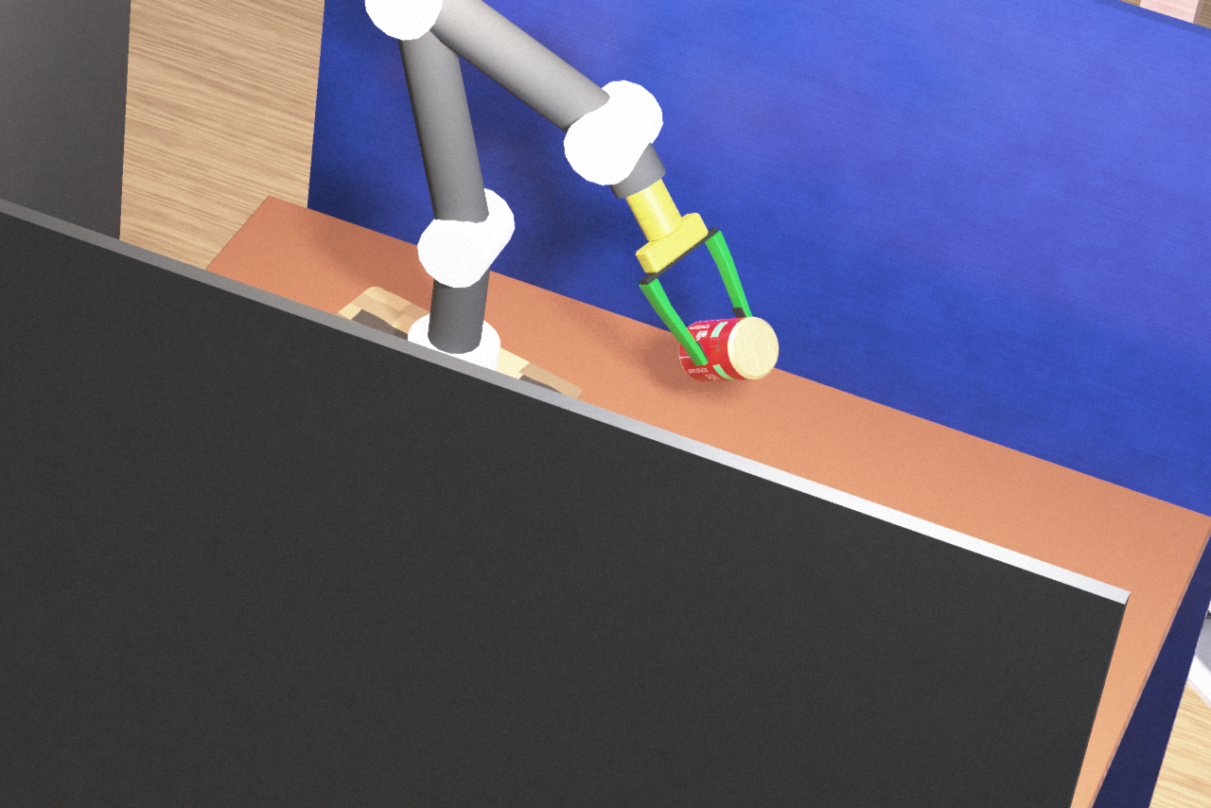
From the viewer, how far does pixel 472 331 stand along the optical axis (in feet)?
15.172

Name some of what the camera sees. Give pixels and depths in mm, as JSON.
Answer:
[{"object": "can", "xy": [732, 349], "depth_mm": 4443}]

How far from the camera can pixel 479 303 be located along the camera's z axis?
4601 mm

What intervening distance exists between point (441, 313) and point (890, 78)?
0.623 m

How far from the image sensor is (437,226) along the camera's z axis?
451.3cm

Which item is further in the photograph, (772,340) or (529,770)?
(772,340)

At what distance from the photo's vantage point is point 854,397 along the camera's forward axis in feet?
15.495

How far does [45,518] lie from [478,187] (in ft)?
2.362

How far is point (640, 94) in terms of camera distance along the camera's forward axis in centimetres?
442.0

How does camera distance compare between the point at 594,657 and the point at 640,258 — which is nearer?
the point at 594,657

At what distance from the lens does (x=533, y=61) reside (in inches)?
172.25

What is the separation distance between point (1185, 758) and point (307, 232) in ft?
5.393

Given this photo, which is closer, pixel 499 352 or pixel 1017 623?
pixel 1017 623

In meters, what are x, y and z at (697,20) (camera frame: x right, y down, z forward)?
(0.115, -0.477, 4.694)

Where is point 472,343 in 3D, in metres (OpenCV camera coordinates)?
(-0.163, -0.074, 4.638)

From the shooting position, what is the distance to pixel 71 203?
486.3cm

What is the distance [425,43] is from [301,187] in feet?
6.894

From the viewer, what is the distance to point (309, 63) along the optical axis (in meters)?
6.758
